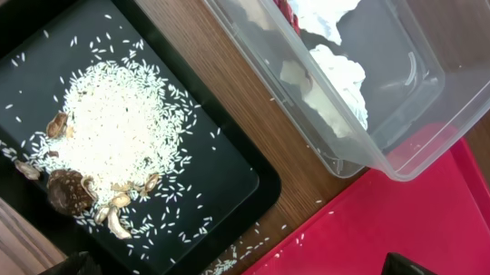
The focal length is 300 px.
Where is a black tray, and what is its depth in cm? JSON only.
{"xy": [229, 173], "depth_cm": 31.5}
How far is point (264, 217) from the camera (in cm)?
33.2
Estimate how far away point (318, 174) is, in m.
0.342
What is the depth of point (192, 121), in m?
0.300
